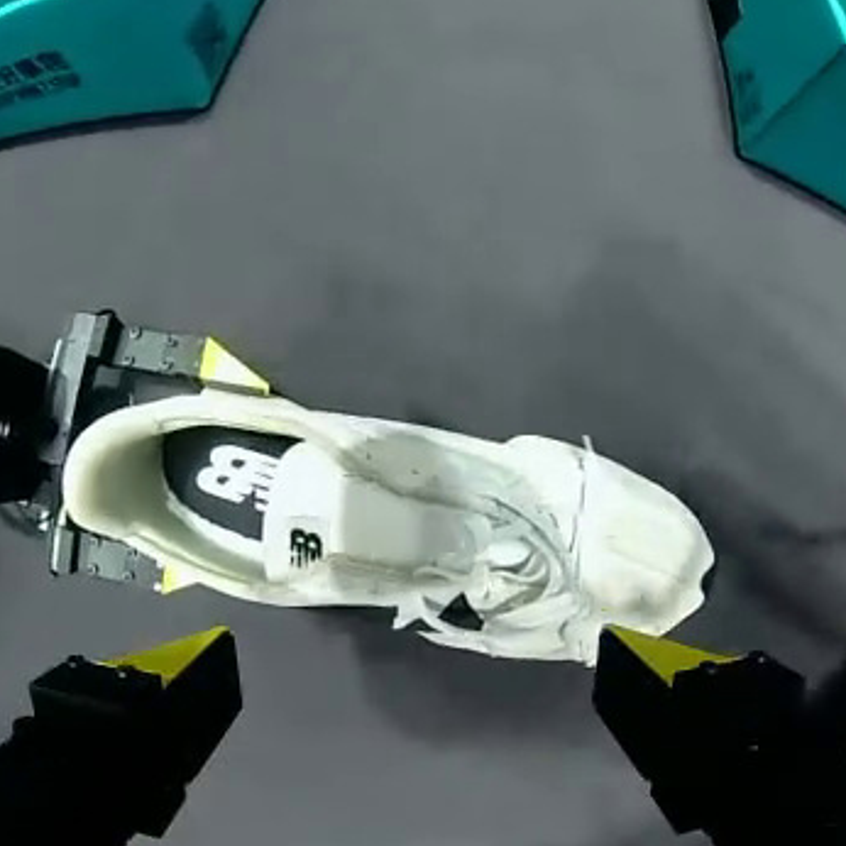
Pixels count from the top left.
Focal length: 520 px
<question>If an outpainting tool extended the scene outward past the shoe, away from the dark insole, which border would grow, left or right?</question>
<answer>right</answer>
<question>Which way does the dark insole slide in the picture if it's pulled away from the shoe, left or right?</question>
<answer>left</answer>
